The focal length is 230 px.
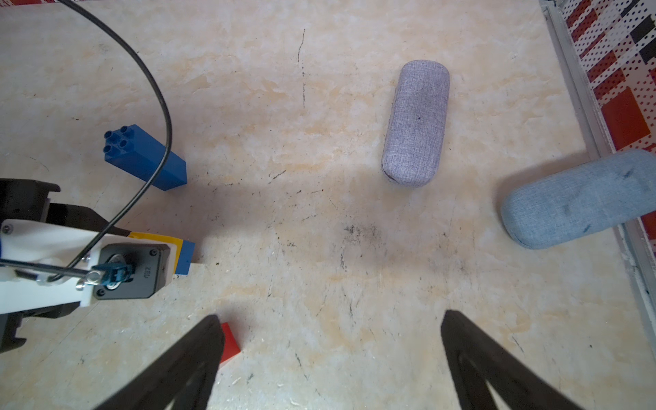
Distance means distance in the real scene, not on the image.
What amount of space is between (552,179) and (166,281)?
0.363 meters

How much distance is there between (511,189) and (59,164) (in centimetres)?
60.2

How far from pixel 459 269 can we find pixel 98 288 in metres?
0.306

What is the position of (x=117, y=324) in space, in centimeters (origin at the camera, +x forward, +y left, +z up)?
(25.0, 23.3, -12.6)

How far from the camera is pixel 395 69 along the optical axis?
338 millimetres

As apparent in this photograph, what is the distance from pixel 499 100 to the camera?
30.8 centimetres

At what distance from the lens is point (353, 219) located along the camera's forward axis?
0.884ft

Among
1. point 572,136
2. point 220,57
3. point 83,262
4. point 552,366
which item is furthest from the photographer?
point 220,57

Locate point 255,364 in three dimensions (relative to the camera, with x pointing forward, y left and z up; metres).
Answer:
(0.230, 0.075, -0.152)

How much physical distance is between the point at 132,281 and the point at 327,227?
0.174 metres

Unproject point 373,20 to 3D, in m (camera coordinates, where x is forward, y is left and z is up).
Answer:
(0.375, -0.071, 0.275)

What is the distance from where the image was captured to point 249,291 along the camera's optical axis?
0.252 m

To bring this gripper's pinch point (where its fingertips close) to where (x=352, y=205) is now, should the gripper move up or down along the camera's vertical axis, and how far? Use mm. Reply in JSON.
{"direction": "up", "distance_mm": 46}

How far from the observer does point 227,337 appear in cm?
23.0

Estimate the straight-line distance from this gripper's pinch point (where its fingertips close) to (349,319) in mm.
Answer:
156

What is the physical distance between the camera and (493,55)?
13.17 inches

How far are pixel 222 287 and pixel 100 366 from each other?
0.458ft

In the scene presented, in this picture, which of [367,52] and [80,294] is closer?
[80,294]

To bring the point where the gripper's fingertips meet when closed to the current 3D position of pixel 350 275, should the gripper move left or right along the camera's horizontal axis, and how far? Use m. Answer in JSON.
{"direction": "right", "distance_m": 0.021}

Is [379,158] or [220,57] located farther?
[220,57]

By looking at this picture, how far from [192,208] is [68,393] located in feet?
0.669

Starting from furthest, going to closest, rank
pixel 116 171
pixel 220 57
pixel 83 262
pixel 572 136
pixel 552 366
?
pixel 220 57 → pixel 116 171 → pixel 572 136 → pixel 552 366 → pixel 83 262

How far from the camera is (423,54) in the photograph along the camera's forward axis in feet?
1.129

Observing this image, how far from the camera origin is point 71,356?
0.244m

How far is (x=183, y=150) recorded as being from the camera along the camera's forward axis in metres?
0.319

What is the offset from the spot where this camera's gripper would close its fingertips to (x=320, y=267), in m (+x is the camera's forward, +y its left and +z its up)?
(0.159, 0.011, -0.018)
